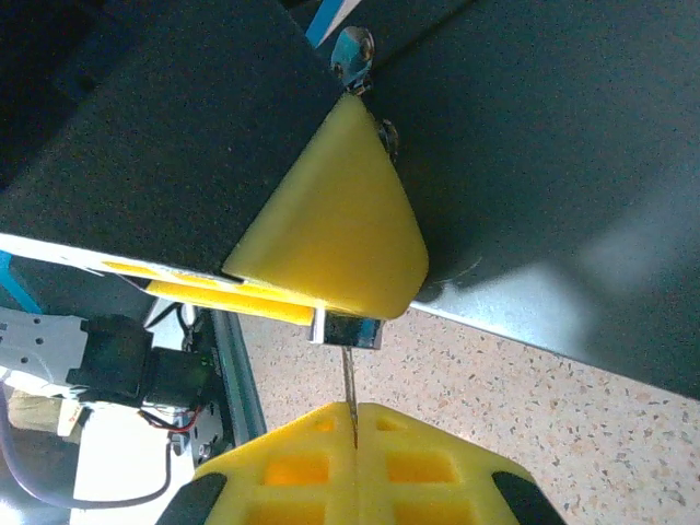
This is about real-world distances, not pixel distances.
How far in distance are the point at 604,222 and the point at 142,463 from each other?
2.265 feet

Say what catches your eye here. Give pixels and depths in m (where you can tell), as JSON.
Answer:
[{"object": "small padlock", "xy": [349, 329], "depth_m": 0.086}, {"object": "dark box", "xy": [547, 165], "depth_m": 0.072}, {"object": "tin", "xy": [352, 57], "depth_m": 0.101}, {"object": "speckled table", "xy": [569, 404], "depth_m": 0.194}, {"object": "thin key", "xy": [349, 385]}]

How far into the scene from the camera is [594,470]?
18.0cm

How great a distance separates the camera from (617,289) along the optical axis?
6.2cm

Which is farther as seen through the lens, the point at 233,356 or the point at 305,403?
the point at 233,356

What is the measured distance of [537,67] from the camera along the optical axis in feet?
0.240

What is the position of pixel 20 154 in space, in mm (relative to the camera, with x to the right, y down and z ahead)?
(-55, -18, 70)

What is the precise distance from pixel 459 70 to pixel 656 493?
6.88 inches

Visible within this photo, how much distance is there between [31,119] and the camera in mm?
71

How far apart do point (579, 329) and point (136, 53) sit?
0.081 metres

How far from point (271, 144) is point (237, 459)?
0.049 m

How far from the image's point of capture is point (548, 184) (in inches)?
2.83

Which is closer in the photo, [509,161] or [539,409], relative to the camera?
[509,161]

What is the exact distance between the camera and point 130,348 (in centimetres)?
42.3

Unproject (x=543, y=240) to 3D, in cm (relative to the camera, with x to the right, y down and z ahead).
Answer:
(3.3, -0.5, 7.3)

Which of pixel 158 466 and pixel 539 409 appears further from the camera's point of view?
pixel 158 466

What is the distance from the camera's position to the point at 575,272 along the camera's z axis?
6.8 centimetres

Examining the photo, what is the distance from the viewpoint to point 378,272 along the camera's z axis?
78 millimetres
